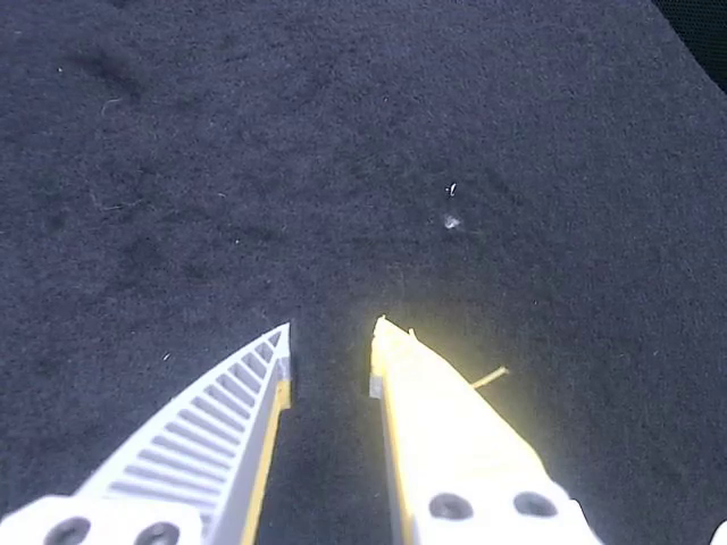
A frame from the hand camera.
(1) How much distance separates the camera from point [598, 218]?
Solution: 10.7 inches
(2) For this image, determine the depth of point [543, 160].
Solution: 10.7 inches
(3) point [203, 469] vs point [10, 30], which is further away
Solution: point [10, 30]
(4) I want to know how far point [169, 478] is from the camera.
Solution: 3.4 inches
(5) How much distance separates the camera from point [212, 216]?
Solution: 7.6 inches
